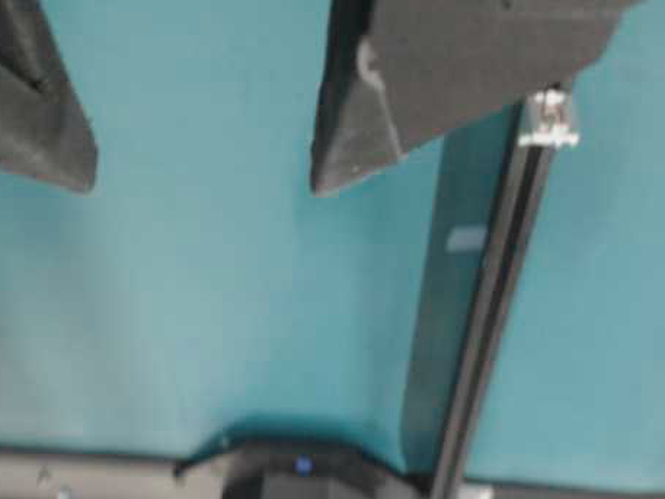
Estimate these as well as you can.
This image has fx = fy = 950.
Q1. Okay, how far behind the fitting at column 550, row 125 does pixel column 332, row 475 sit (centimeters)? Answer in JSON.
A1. {"estimate_cm": 36.1}

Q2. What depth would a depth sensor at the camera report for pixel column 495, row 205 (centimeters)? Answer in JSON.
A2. {"estimate_cm": 48.3}

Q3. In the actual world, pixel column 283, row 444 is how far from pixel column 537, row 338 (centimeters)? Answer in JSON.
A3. {"estimate_cm": 22.7}

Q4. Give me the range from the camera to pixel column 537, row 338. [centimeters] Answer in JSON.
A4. {"estimate_cm": 61.2}

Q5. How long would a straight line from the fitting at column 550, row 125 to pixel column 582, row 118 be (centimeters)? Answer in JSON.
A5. {"estimate_cm": 8.1}

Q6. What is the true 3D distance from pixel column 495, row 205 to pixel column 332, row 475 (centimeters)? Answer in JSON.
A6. {"estimate_cm": 34.6}

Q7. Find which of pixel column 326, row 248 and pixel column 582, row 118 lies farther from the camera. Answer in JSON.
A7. {"estimate": "pixel column 326, row 248"}

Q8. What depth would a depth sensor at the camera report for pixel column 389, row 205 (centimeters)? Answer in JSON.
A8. {"estimate_cm": 52.4}

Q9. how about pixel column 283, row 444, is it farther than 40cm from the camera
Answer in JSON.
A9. {"estimate": true}

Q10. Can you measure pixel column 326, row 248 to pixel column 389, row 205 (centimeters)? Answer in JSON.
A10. {"estimate_cm": 5.3}

